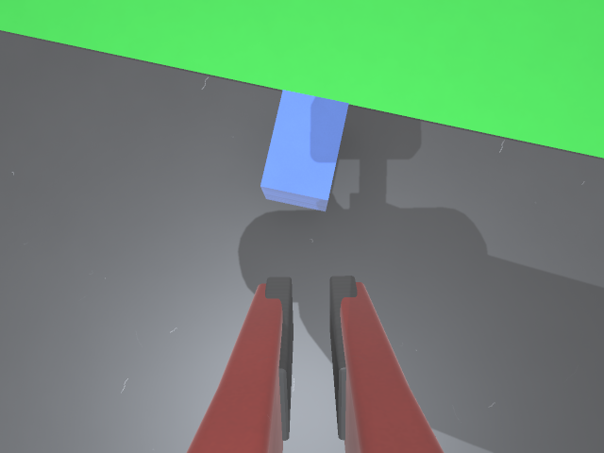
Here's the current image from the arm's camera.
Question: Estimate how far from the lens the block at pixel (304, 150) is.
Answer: approx. 10.7 inches

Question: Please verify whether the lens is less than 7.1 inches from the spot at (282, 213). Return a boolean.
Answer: false

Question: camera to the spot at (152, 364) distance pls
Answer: approx. 11.5 inches

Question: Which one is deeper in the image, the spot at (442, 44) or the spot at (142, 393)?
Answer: the spot at (442, 44)

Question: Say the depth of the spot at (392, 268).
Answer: approx. 11.8 inches

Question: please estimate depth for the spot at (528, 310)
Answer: approx. 11.6 inches

